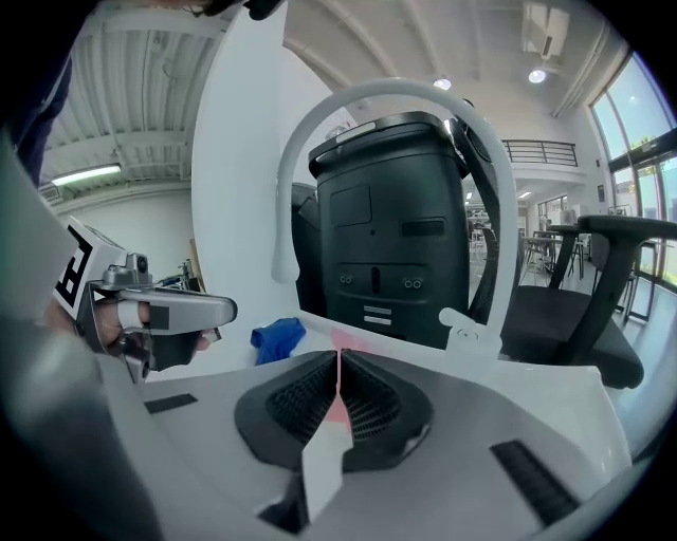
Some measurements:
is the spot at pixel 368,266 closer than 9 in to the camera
no
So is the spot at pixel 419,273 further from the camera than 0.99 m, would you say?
no
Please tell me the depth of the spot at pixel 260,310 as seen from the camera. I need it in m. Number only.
0.41
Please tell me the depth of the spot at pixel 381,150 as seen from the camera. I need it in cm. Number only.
40
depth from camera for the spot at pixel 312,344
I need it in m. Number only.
0.32
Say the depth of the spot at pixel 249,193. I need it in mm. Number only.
356
